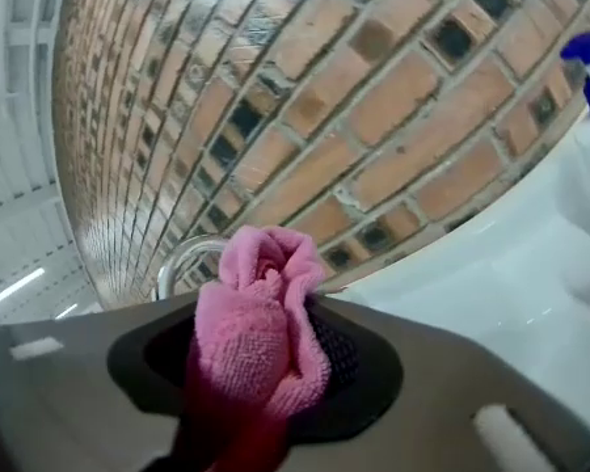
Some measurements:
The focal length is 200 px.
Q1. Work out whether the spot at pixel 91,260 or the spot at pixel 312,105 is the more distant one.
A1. The spot at pixel 91,260.

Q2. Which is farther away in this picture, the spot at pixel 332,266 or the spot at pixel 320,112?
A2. The spot at pixel 332,266.

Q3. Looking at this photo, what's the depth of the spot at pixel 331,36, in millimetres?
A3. About 152 mm.

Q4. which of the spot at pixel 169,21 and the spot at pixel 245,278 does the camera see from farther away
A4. The spot at pixel 169,21.

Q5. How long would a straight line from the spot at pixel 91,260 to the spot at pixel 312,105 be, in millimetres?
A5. About 2623 mm.

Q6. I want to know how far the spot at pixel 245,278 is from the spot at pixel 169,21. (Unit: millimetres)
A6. About 426 mm.

